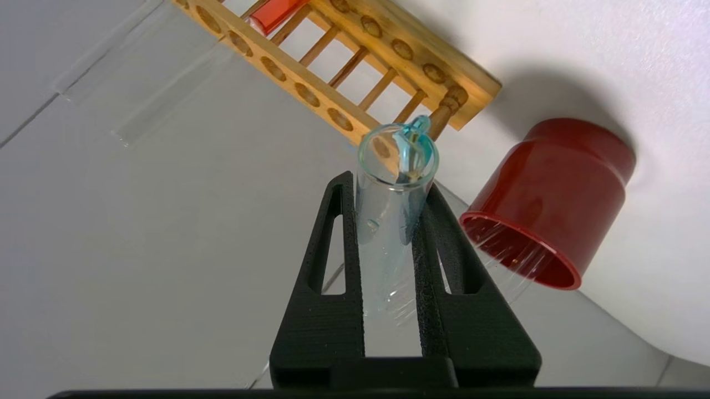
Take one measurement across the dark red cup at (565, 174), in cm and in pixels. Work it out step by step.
Actual size ≈ 9.8 cm
Endpoints: (522, 247), (596, 125)
Size in pixels = √((596 - 522)² + (247 - 125)²) = 143 px
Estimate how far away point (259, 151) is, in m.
0.447
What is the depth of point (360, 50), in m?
0.294
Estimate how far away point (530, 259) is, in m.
0.262
